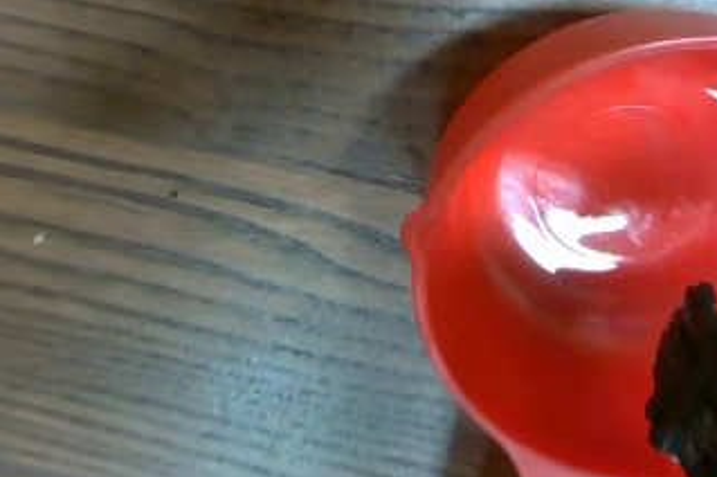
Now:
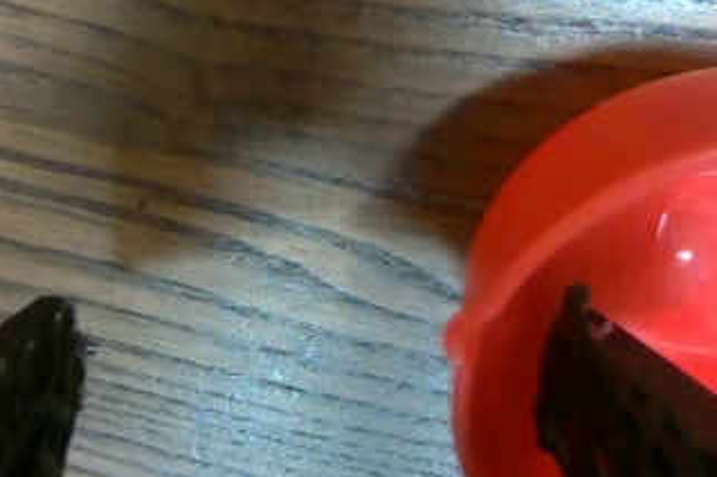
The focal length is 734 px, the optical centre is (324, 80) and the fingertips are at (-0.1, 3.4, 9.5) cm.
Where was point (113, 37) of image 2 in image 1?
[151, 54]
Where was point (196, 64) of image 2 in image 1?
[219, 76]
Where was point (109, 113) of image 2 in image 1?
[147, 118]
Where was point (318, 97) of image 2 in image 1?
[319, 102]
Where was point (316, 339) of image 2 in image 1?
[320, 308]
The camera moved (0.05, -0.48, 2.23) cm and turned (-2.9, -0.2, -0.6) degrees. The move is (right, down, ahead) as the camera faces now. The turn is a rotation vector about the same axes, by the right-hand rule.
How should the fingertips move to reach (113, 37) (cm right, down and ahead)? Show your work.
Same point in image 1: (151, 54)
Lens distortion: small
Corrected for the turn = (151, 54) rotated by (2.9, 0.2, 0.6) degrees = (154, 15)
Parallax in x = 154 - 113 = 41 px
Pixels from centre = 154 - 324 = -170 px
Depth = (focal length · move right - pixels from centre · move ahead) / parallax = (734 · 0.05 - (-170) · 2.23) / 41 = (36.7 - (-379.1)) / 41 = 415.8 / 41 = 10.1 cm
Right of the camera = (x - centre x) · depth / focal length = (113 - 324) · 10.1 / 734 = -2.9 cm
Down from the camera = (y - centre y) · depth / focal length = (37 - 80) · 10.1 / 734 = -0.6 cm
From the fingertips = (right, down, depth) - fingertips = (-2.9, -0.6, 10.1) - (-0.1, 3.4, 9.5) = (-2.8, -4.0, 0.6) cm
Would the fingertips close on that exact spot? no
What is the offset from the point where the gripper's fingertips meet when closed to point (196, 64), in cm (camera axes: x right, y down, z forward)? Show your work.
Same point in image 1: (219, 76)
Lens distortion: small
Corrected for the turn = (219, 76) rotated by (2.9, 0.2, 0.6) degrees = (222, 38)
Parallax in x = 222 - 196 = 26 px
Pixels from centre = 222 - 324 = -102 px
Depth = (focal length · move right - pixels from centre · move ahead) / parallax = (734 · 0.05 - (-102) · 2.23) / 26 = (36.7 - (-227.46)) / 26 = 264.16 / 26 = 10.2 cm
Right of the camera = (x - centre x) · depth / focal length = (196 - 324) · 10.2 / 734 = -1.8 cm
Down from the camera = (y - centre y) · depth / focal length = (64 - 80) · 10.2 / 734 = -0.2 cm
From the fingertips = (right, down, depth) - fingertips = (-1.8, -0.2, 10.2) - (-0.1, 3.4, 9.5) = (-1.7, -3.6, 0.7) cm
Would the fingertips close on that exact spot? no
